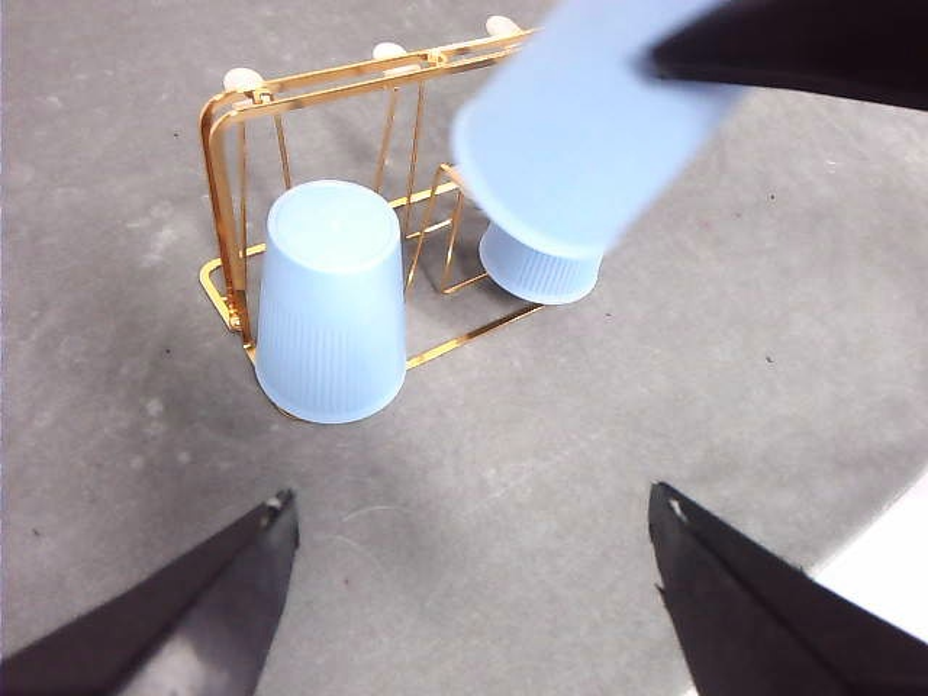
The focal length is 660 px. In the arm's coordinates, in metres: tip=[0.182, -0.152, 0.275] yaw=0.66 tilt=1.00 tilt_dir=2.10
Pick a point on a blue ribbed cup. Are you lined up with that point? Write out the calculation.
Blue ribbed cup: at (329, 366)
Going straight down, the gripper lands: below the image
Gap right in the image ≈ -0.042 m
Gap up in the image ≈ 0.134 m
Image right, in the arm's axes = (cos(yaw), sin(yaw)) = (cos(0.66), sin(0.66)) = (0.790, 0.613)
Image up, in the arm's axes = (-sin(yaw), cos(yaw)) = (-0.613, 0.790)
Move = gap right × image right + gap up × image up = -0.042 × (0.790, 0.613) + 0.134 × (-0.613, 0.790) = (-0.115, 0.080) m
Goal = tip + move = (0.182, -0.152) + (-0.115, 0.080) = (0.067, -0.072) m
Length of the move = √((-0.115)² + 0.080²) = 0.140 m
Lined up (within 0.02 m)? 0.140 ≥ 0.02, so no
